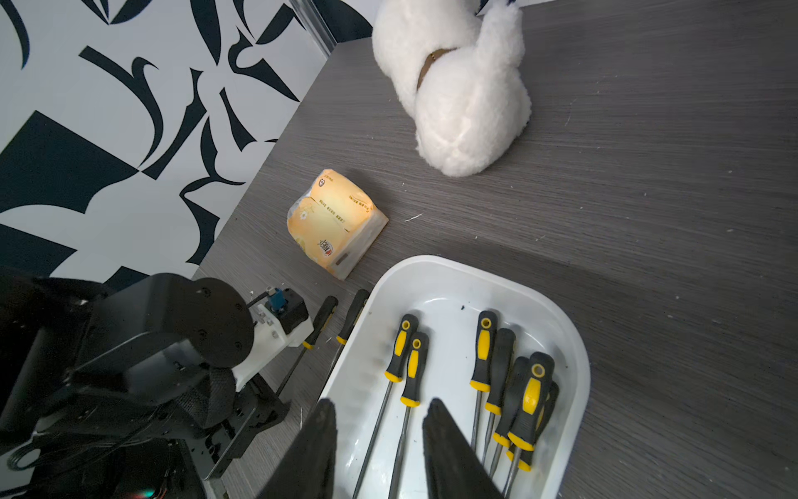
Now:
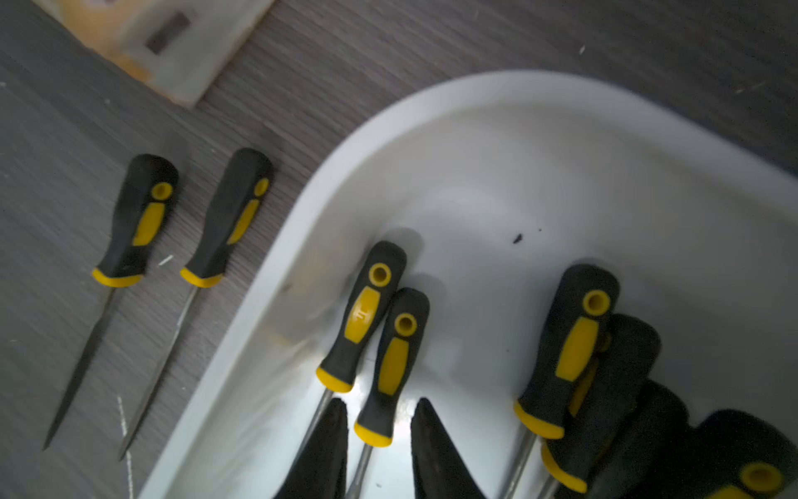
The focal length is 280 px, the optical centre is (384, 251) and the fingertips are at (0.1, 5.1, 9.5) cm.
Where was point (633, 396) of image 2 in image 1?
[507, 359]
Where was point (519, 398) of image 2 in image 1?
[472, 377]
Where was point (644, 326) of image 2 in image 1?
[507, 330]
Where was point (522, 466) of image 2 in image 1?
[480, 411]
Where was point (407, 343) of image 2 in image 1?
[418, 352]
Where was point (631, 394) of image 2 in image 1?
[506, 358]
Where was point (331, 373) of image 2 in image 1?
[391, 373]
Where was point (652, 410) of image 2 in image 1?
[518, 366]
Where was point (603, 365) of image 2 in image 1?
[494, 349]
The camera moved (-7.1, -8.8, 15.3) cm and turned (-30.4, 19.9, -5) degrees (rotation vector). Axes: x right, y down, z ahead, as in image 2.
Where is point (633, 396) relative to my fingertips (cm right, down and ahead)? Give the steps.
In image 1: (507, 359)
Lens distortion: small
Corrected for the turn = (507, 359) rotated by (30.4, -19.9, 5) degrees = (395, 207)
Disparity in x = 395 - 633 = -238 px
Pixels from centre = 395 - 384 = 11 px
Depth = (focal length · move right - pixels from centre · move ahead) / disparity = (280 · (-7.1) - 11 · 15.3) / (-238) = (-1988 - 168.3) / (-238) = -2156.3 / (-238) = 9.1 cm
Right of the camera ≈ 8.1 cm
Down from the camera ≈ 4.4 cm
From the fingertips = (right, down, depth) - fingertips = (8.1, 4.4, 9.1) - (0.1, 5.1, 9.5) = (8.0, -0.7, -0.4) cm
Is that point where the fingertips would close? no
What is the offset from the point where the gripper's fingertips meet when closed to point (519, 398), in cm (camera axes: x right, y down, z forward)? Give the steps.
In image 1: (472, 377)
Lens distortion: small
Corrected for the turn = (472, 377) rotated by (30.4, -19.9, 5) degrees = (363, 220)
Disparity in y = 220 - 398 = -178 px
Pixels from centre = 220 - 251 = -31 px
Depth = (focal length · move down - pixels from centre · move ahead) / disparity = (280 · (-8.8) - (-31) · 15.3) / (-178) = (-2464 - (-474.3)) / (-178) = -1989.7 / (-178) = 11.2 cm
Right of the camera ≈ 5.4 cm
Down from the camera ≈ 5.5 cm
From the fingertips = (right, down, depth) - fingertips = (5.4, 5.5, 11.2) - (0.1, 5.1, 9.5) = (5.3, 0.4, 1.7) cm
Is that point where the fingertips would close? no
